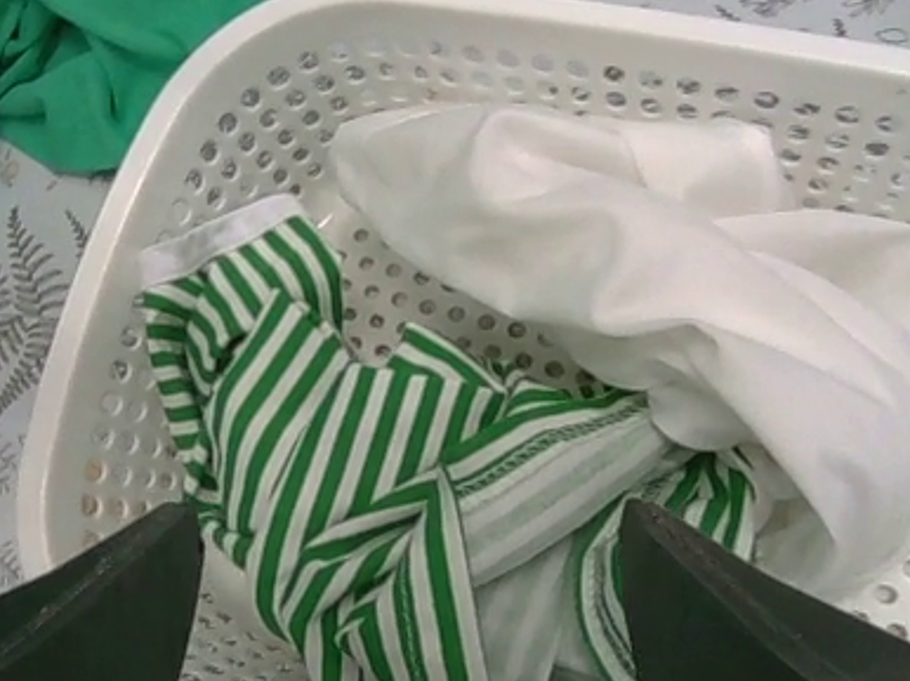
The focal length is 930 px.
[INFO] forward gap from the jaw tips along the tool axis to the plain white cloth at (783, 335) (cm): 8.0
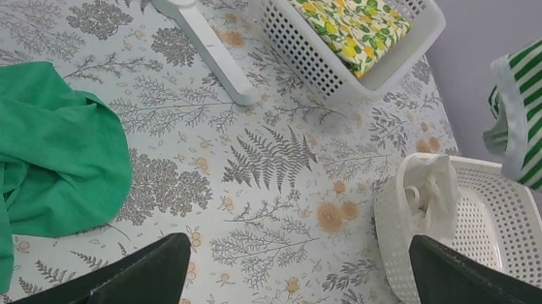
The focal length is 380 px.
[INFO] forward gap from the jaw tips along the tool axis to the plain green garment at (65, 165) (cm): 17.5
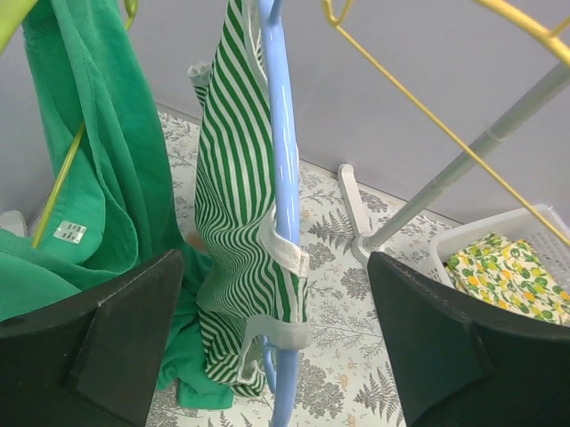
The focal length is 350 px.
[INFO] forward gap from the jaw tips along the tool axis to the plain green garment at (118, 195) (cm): 12.2
